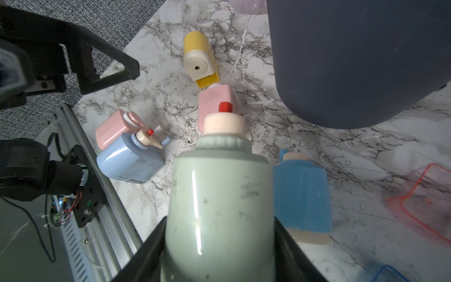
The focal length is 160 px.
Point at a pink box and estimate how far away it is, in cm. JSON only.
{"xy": [218, 93], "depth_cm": 23.0}
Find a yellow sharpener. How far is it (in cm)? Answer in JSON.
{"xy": [199, 61], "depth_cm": 27.4}
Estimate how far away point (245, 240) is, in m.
0.07
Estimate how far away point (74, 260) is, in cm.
30.5
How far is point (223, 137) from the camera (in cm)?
8.0
